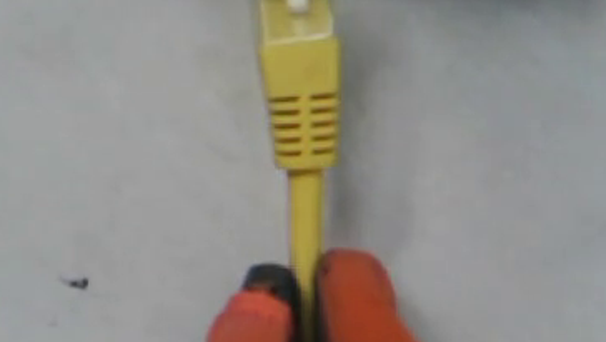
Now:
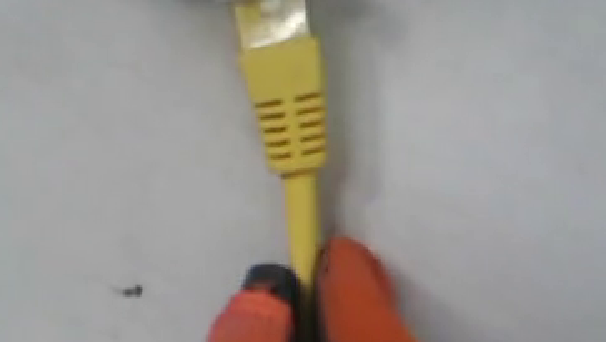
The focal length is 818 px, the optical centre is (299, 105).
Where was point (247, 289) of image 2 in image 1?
on the gripper
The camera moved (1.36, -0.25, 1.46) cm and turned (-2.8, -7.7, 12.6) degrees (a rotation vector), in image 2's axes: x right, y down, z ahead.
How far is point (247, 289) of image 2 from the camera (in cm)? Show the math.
Same point in image 1: it moves with the camera, so can't triangulate
Depth ≈ 10.6 cm
